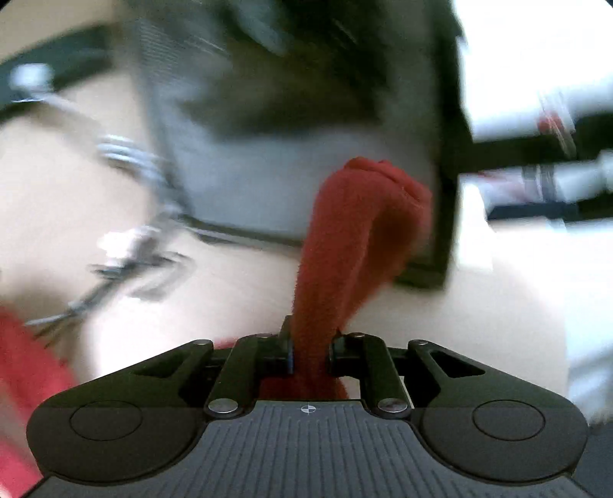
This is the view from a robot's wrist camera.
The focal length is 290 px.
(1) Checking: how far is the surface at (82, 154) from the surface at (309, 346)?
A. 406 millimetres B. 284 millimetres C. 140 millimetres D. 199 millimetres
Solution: A
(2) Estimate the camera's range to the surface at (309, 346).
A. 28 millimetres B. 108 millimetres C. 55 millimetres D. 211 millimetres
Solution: B
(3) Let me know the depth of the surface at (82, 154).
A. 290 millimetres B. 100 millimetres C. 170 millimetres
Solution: A
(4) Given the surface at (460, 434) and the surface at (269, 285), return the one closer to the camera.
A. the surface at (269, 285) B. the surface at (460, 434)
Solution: B
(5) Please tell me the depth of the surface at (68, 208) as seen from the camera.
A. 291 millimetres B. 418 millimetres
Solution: A
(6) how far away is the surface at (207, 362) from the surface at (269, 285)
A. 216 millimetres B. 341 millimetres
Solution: A
